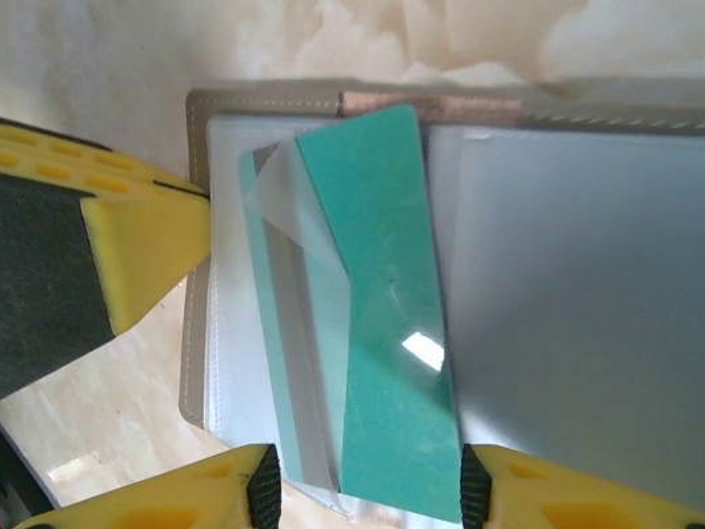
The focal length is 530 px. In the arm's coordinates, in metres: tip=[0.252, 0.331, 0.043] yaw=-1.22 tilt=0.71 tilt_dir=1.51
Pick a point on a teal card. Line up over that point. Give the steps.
Teal card: pixel (376, 320)
Going straight down, the gripper lands at: (433, 425)
Gap right in the image ~ -0.015 m
Gap up in the image ~ 0.020 m
Image right, in the arm's axes = (cos(yaw), sin(yaw)) = (cos(-1.22), sin(-1.22)) = (0.344, -0.939)
Image up, in the arm's axes = (-sin(yaw), cos(yaw)) = (0.939, 0.344)
Move = gap right * image right + gap up * image up = -0.015 * (0.344, -0.939) + 0.020 * (0.939, 0.344) = (0.014, 0.021) m
New position = tip + move = (0.252, 0.331) + (0.014, 0.021) = (0.266, 0.352) m
Distance to move = sqrt(0.014**2 + 0.021**2) = 0.025 m
Lined up before the move (within 0.02 m)? 0.025 >= 0.02, so no
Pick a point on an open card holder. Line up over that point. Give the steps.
Open card holder: pixel (607, 320)
Going straight down, the gripper lands at: (433, 425)
Gap right in the image ~ 0.030 m
Gap up in the image ~ 0.027 m
Image right, in the arm's axes = (cos(yaw), sin(yaw)) = (cos(-1.22), sin(-1.22)) = (0.344, -0.939)
Image up, in the arm's axes = (-sin(yaw), cos(yaw)) = (0.939, 0.344)
Move = gap right * image right + gap up * image up = 0.030 * (0.344, -0.939) + 0.027 * (0.939, 0.344) = (0.036, -0.019) m
New position = tip + move = (0.252, 0.331) + (0.036, -0.019) = (0.288, 0.312) m
Distance to move = sqrt(0.036**2 + (-0.019)**2) = 0.041 m
Lined up before the move (within 0.02 m)? 0.041 >= 0.02, so no
